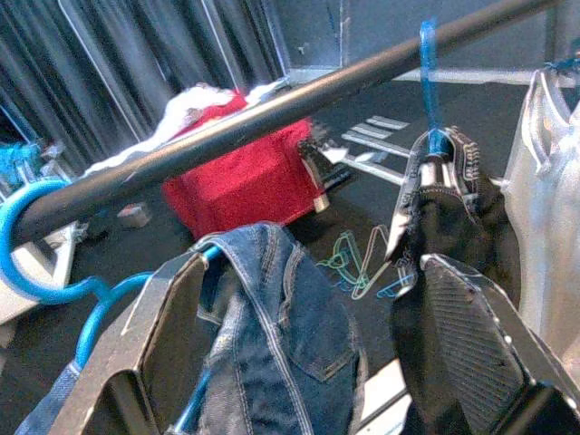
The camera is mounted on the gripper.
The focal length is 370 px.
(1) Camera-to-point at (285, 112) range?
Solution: Relative to the camera, the point at (285, 112) sits at a depth of 20.4 centimeters.
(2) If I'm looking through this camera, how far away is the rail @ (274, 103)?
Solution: In camera coordinates, the rail @ (274, 103) has a depth of 20.2 centimeters.
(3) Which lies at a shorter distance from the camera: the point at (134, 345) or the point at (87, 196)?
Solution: Of the point at (87, 196) and the point at (134, 345), the one nearer the lens is the point at (134, 345).
